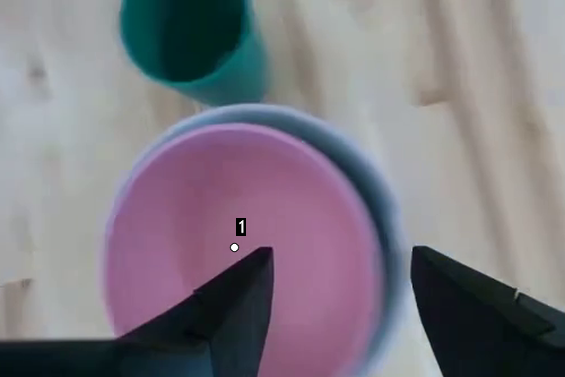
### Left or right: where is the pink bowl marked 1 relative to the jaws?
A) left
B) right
A)

